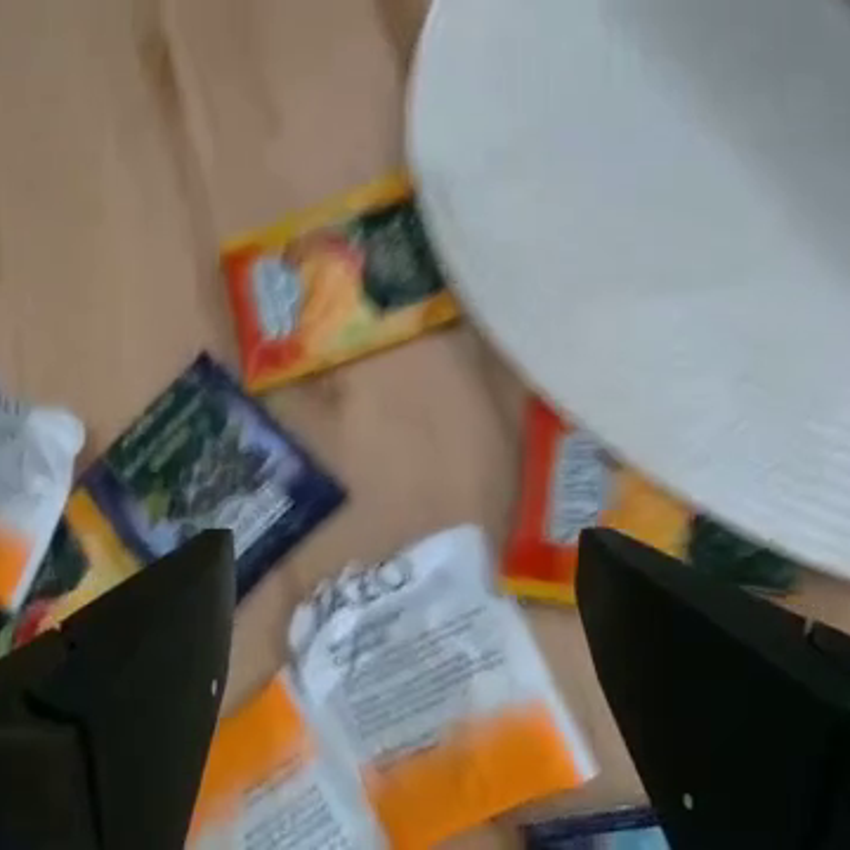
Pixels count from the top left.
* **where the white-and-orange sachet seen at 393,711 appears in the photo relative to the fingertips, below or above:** below
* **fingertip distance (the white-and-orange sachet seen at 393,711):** 5 in
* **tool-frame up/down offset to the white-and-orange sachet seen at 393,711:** 4 in down
